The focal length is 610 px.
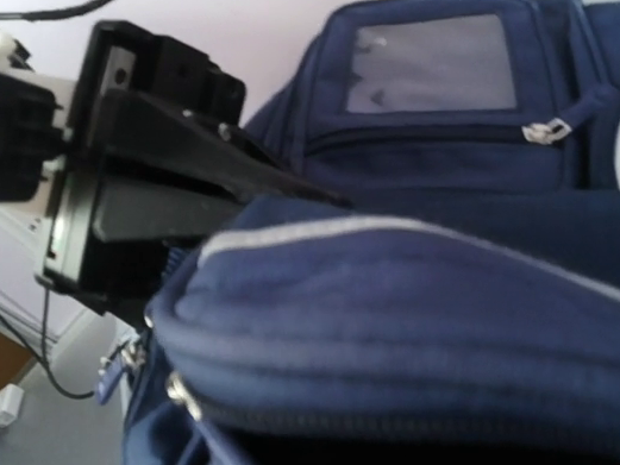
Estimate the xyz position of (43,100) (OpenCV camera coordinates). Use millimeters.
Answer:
(-80, -39, 171)

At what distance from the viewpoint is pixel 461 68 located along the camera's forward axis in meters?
0.289

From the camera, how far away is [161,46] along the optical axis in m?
0.223

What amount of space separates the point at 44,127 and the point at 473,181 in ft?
0.546

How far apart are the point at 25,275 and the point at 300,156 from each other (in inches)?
28.19

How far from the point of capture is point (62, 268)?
0.662ft

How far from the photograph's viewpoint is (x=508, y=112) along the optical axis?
261 mm

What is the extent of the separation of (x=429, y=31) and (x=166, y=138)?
0.182 metres

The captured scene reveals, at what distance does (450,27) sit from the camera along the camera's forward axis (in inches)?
12.15

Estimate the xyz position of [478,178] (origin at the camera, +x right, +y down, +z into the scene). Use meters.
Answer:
(0.071, -0.022, 0.248)

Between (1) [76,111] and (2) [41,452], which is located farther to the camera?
(2) [41,452]

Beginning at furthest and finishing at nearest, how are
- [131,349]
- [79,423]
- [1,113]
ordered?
[79,423], [131,349], [1,113]

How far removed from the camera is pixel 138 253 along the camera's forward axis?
224 mm

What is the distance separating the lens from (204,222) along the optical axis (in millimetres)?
188

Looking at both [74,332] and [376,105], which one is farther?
[74,332]

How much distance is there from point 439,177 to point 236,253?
0.152 m

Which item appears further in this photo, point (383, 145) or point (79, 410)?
point (79, 410)

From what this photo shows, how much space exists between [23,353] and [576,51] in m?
0.993

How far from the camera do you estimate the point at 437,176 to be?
0.839 feet

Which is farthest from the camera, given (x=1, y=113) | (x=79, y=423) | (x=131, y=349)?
(x=79, y=423)

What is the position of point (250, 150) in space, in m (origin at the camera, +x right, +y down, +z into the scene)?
(-0.023, -0.031, 0.228)

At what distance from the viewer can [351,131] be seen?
11.12 inches

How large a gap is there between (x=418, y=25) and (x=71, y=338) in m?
0.773
